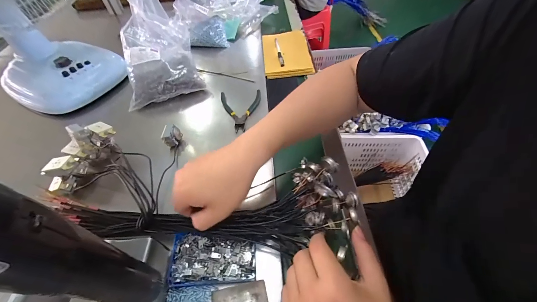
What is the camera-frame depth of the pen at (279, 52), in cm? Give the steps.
Opposite edges: (274, 38), (283, 66)
Actual span across the line of sight ~ 8.2 cm
Span in the image = sqrt((283 - 274)**2 + (66 - 38)**2) = 29 px
Focal length ~ 230 px
Depth = focal length * actual span / span in the image = 230 * 8.2 / 29 = 65.0 cm
